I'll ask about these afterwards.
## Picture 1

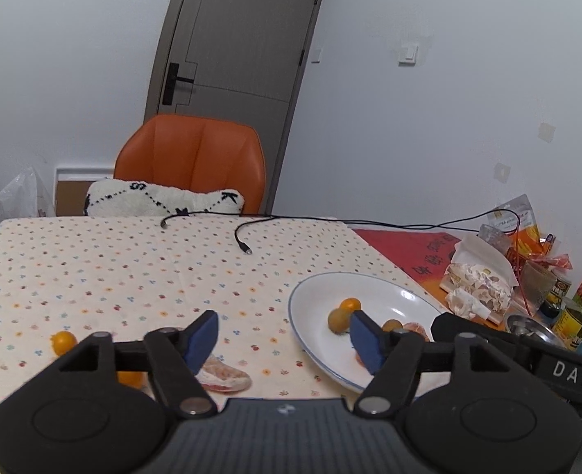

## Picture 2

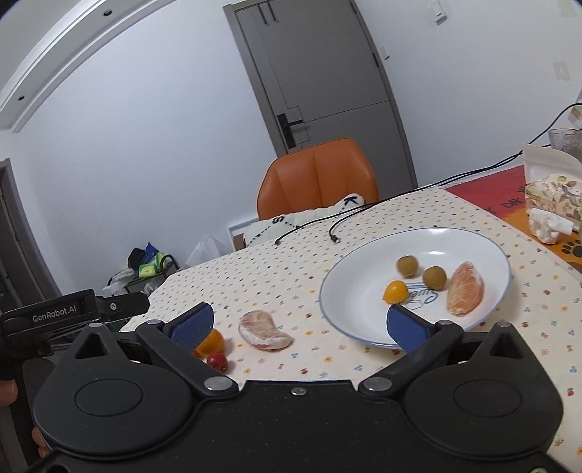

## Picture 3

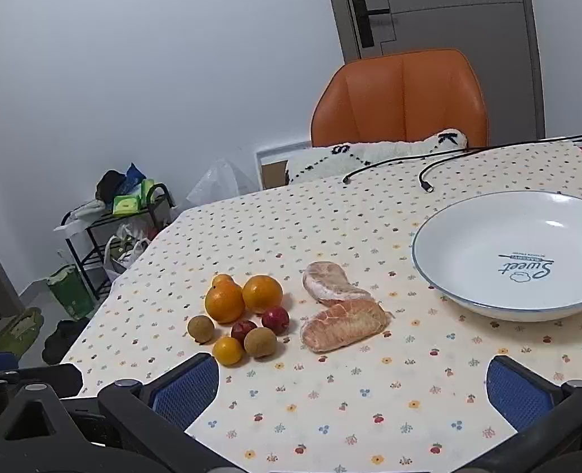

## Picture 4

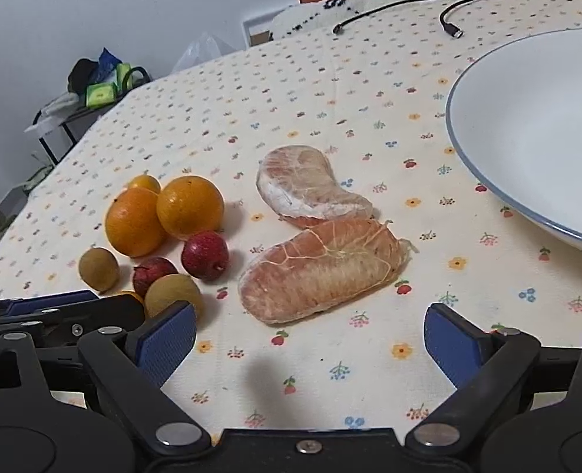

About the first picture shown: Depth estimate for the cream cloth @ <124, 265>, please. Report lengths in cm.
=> 35.1 centimeters
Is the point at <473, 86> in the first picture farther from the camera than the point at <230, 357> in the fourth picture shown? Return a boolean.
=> True
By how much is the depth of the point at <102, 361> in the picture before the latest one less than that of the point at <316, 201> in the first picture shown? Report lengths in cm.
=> 117.7 centimeters
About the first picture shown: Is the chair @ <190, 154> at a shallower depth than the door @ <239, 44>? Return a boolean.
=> True
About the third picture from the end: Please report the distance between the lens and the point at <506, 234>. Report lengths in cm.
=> 30.2 centimeters
